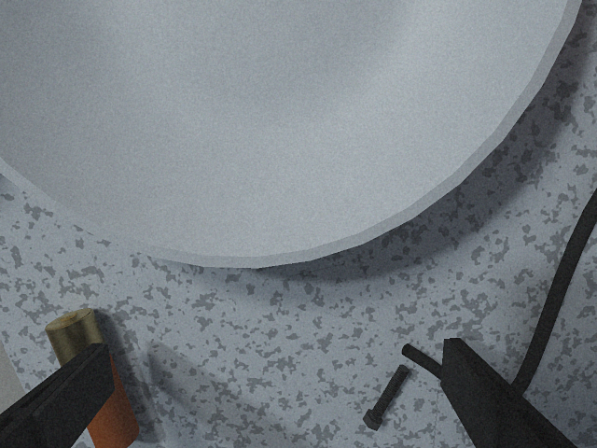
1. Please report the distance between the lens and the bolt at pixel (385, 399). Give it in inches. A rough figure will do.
5 inches
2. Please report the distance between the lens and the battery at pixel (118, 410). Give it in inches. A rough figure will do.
5 inches
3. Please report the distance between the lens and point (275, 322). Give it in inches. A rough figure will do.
5 inches
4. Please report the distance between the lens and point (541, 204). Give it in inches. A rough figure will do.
4 inches
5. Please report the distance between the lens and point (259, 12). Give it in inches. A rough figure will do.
4 inches
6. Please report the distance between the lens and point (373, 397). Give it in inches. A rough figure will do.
5 inches
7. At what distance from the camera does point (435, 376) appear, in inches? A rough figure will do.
5 inches
